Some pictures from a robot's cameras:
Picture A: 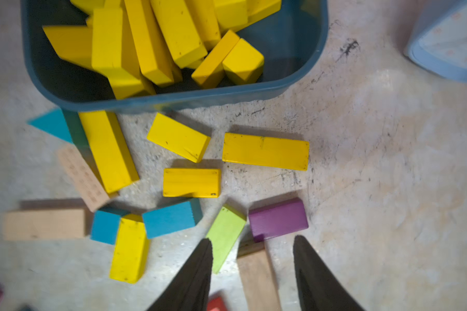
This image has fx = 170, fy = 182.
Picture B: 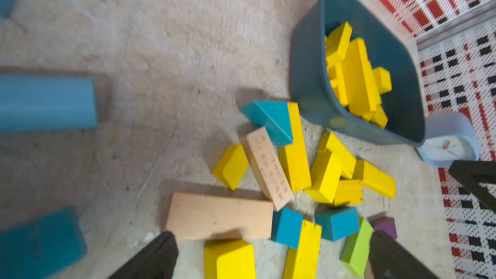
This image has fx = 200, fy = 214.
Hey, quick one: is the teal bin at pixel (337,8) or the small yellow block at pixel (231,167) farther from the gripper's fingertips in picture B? The teal bin.
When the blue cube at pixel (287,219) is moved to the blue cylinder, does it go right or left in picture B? Left.
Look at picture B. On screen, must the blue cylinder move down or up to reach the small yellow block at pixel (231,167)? Down.
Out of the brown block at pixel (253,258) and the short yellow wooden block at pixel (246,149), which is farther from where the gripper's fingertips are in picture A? The short yellow wooden block.
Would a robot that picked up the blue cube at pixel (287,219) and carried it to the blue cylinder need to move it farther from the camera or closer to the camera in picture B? Closer.
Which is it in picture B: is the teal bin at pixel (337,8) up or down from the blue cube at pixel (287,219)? Up.
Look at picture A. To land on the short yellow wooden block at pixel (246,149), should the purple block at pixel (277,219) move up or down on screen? Up.
